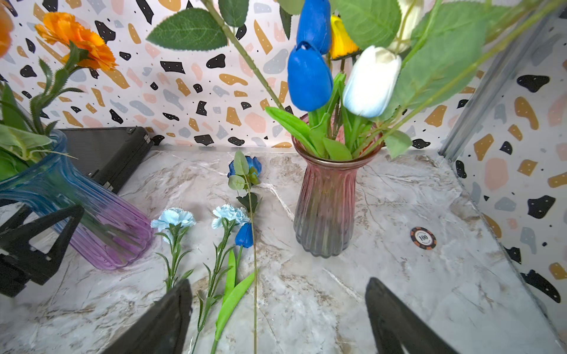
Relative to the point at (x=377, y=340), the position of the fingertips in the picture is higher.
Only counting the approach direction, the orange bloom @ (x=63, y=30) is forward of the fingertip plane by 8 inches.
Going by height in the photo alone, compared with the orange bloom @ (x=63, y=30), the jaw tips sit lower.
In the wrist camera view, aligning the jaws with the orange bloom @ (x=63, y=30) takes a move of 10 inches to the left and 5 inches up.
